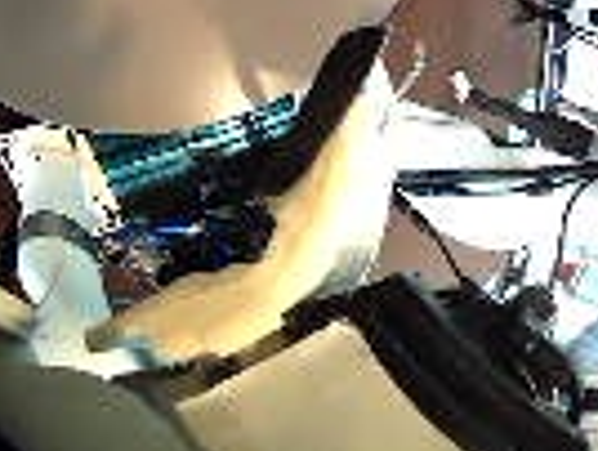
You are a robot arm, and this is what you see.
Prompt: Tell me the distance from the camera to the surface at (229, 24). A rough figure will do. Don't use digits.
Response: Thirty-seven centimetres

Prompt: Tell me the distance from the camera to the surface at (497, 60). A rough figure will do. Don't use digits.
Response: Two hundred six centimetres

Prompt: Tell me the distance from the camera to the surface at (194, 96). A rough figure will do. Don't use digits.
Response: Forty-one centimetres

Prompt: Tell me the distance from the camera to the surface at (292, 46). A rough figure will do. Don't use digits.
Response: Forty-two centimetres

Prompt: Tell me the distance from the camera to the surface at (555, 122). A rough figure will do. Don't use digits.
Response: One hundred forty-two centimetres

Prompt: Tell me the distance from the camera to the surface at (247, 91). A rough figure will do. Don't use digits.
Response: Forty-four centimetres

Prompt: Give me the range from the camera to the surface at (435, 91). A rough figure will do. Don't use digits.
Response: One hundred eighty-five centimetres

